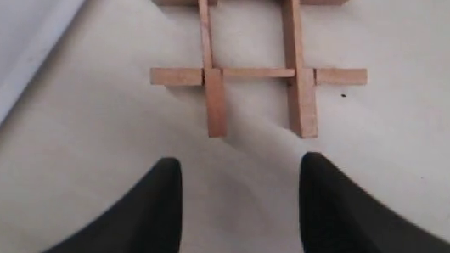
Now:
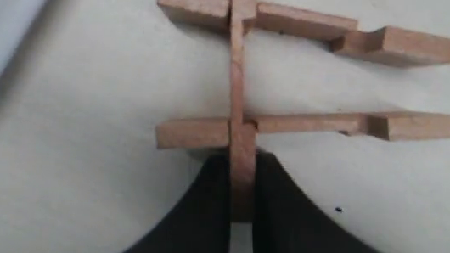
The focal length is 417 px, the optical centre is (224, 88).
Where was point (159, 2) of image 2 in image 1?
moved
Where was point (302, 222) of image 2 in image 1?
on the gripper
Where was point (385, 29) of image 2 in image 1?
moved
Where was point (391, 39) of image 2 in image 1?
moved
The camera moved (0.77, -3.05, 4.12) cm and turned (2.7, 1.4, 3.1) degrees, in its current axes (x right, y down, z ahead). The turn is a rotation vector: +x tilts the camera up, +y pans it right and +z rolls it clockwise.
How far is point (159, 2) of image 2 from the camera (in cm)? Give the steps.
In image 1: it moved, so can't triangulate
Depth by eye ≈ 10.2 cm
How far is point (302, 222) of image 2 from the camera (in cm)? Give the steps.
In image 1: it moves with the camera, so can't triangulate
Depth by eye ≈ 7.9 cm
